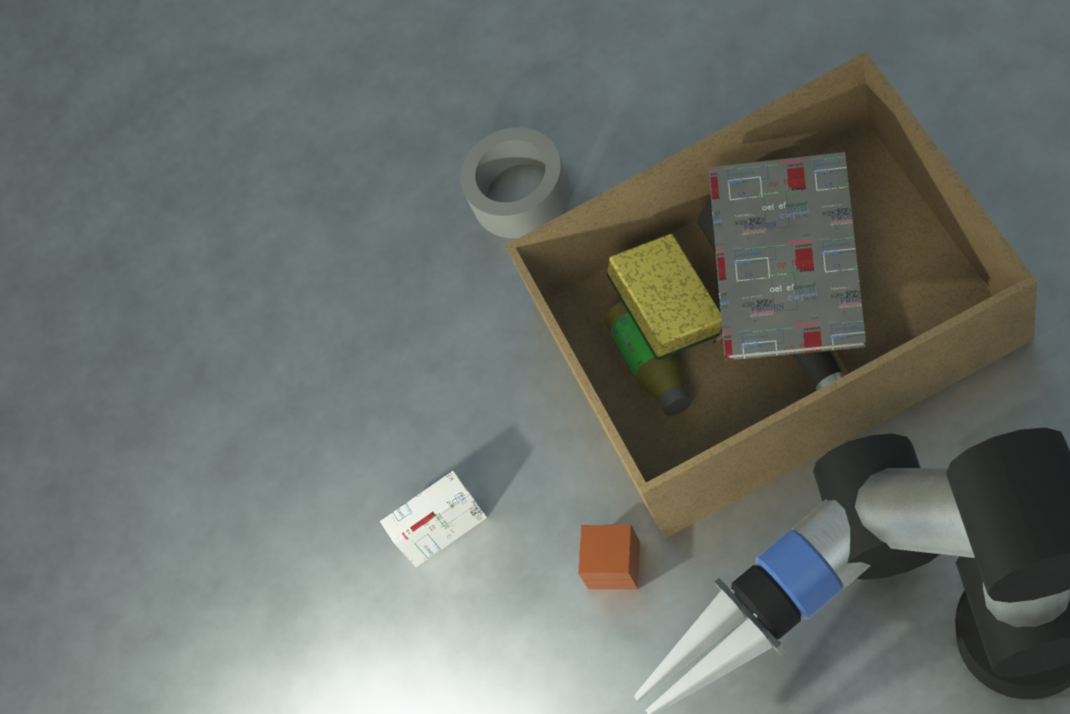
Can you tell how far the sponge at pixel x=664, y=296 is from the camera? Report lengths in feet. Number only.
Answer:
5.5
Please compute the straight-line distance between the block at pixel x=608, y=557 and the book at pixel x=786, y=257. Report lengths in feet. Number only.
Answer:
1.1
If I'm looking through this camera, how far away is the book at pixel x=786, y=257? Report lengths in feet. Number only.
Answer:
5.3
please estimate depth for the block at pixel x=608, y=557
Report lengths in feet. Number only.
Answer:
5.2
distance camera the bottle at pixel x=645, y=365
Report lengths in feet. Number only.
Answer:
5.5
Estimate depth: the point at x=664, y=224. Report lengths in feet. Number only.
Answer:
5.8
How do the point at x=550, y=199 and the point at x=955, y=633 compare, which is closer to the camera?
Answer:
point at x=955, y=633
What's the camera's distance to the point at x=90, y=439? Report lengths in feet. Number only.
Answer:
6.0
